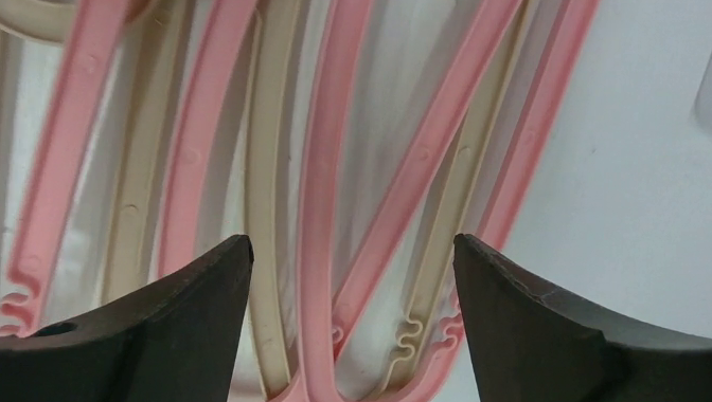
The spot at pixel <625, 131> or the spot at pixel <194, 321>, farther from camera?
Answer: the spot at pixel <625, 131>
Estimate depth: the spot at pixel <571, 250>.
Answer: 250mm
Give me the direct distance from the spot at pixel <353, 362> to the spot at pixel <637, 245>.
Answer: 172mm
Given the spot at pixel <334, 105> and the spot at pixel <353, 362>, return the one farther from the camera.
Answer: the spot at pixel <353, 362>
Distance, the spot at pixel <625, 131> to the spot at pixel <334, 105>?
Answer: 157mm
